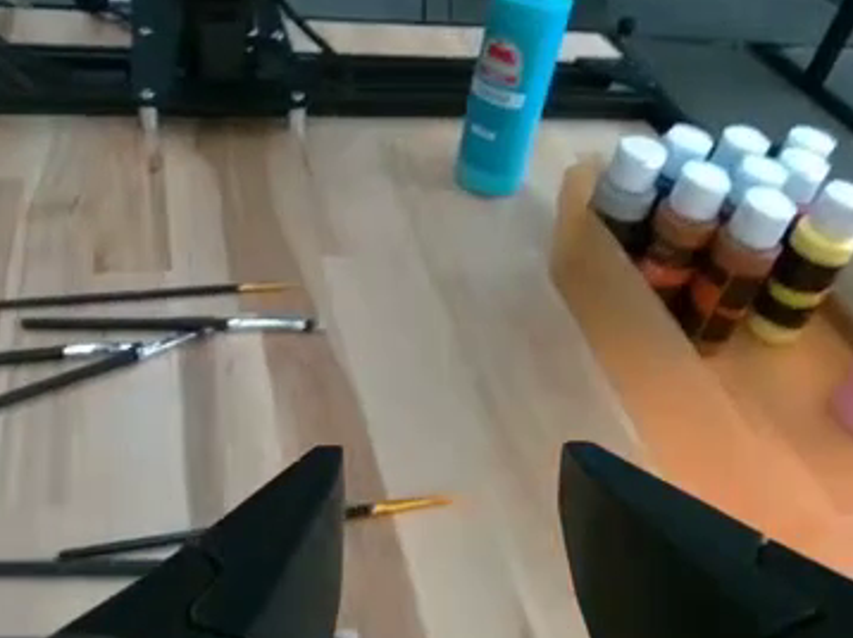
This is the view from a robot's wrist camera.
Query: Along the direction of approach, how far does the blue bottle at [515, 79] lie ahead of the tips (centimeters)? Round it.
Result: 42 cm from the fingertips.
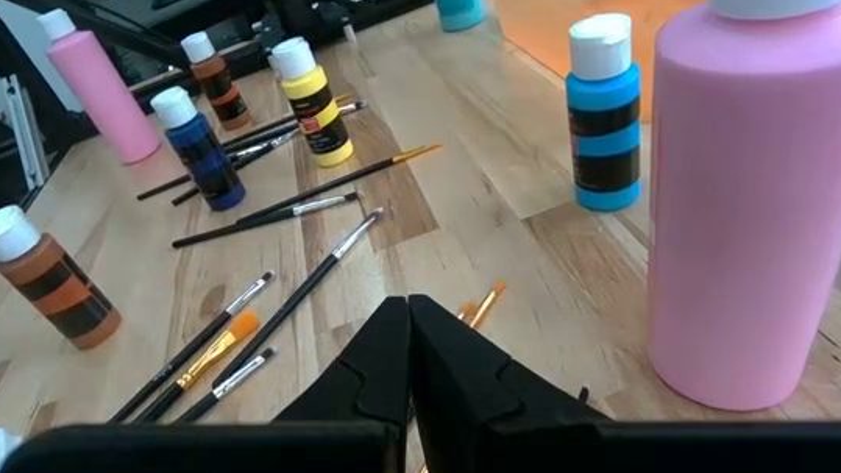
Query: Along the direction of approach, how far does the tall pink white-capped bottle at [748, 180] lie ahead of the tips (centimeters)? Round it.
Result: 3 cm from the fingertips.
